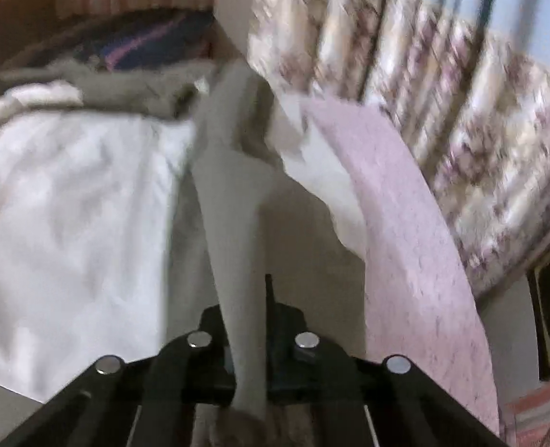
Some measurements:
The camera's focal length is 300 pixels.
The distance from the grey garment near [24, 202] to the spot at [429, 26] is 0.66 meters.
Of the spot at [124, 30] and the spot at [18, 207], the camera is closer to the spot at [18, 207].
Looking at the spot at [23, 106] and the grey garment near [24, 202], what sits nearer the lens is the grey garment near [24, 202].
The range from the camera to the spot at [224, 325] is 0.09 meters.
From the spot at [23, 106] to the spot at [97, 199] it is 0.28 meters.
